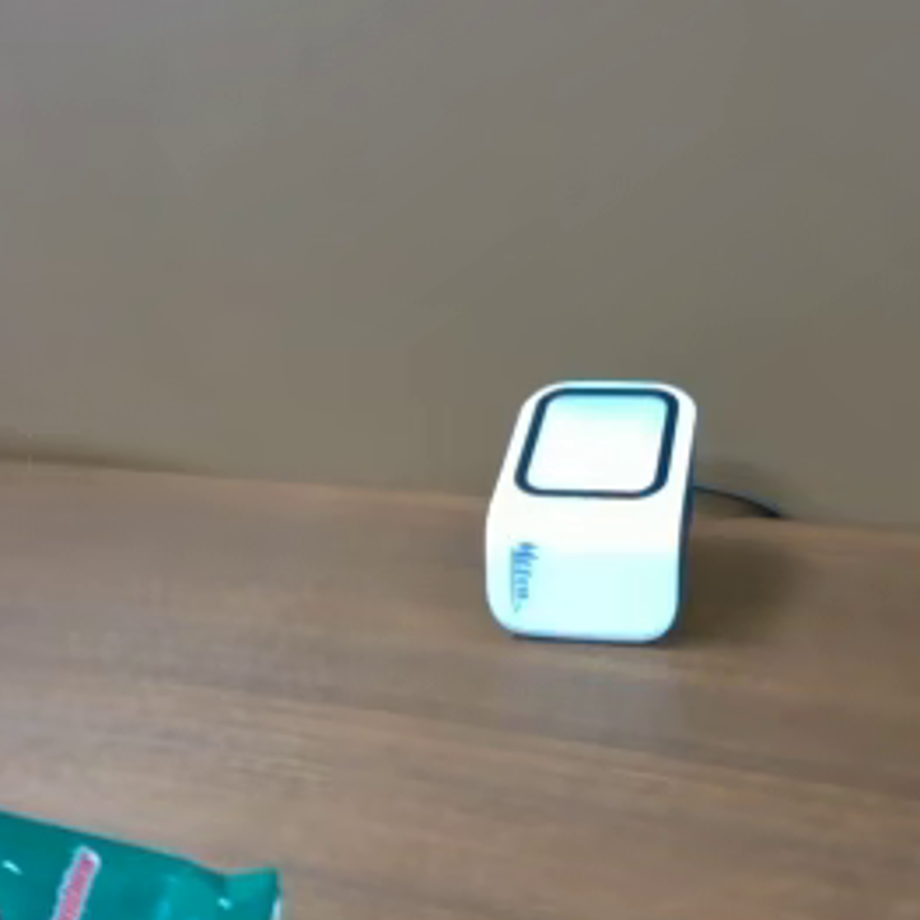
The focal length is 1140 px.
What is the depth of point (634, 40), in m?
0.56
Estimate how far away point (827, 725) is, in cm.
45.5
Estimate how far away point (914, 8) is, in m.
0.52
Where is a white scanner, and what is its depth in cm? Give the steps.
Position in the image: (592, 491)
Opposite edges: (492, 502), (688, 516)
Apparent size = √((688 - 492)² + (516 - 502)²) = 196 px
Physical size ≈ 9.0 cm
Distance from the camera = focal length × physical size / apparent size = 1140 × 9.0 / 196 = 52.3 cm
